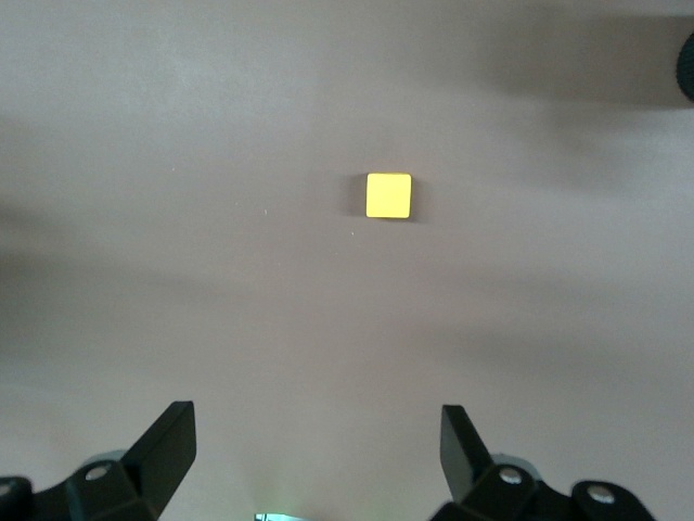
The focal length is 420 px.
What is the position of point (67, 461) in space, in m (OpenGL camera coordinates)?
(-0.449, -0.318, -0.662)

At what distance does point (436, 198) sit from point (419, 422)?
0.321 metres

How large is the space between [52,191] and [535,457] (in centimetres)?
77.0

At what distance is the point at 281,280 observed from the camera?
1.861 ft

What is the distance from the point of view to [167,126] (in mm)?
528

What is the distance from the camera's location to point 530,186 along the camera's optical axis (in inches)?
20.36

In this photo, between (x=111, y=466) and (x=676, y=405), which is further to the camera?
(x=676, y=405)

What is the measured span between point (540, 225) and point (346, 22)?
341 millimetres

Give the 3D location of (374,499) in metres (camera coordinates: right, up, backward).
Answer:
(0.038, -0.365, -0.641)

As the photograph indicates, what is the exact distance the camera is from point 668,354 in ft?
1.823

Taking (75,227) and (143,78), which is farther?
(75,227)

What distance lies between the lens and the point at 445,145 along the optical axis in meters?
0.513

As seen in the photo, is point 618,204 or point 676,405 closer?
point 618,204

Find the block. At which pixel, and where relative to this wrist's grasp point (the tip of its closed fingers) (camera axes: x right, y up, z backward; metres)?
(389, 195), offset (0.056, 0.135, -0.313)

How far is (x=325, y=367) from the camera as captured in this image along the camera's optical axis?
23.36 inches

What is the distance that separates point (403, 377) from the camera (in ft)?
1.932

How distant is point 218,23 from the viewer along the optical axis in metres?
0.496

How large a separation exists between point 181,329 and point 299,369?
177 millimetres
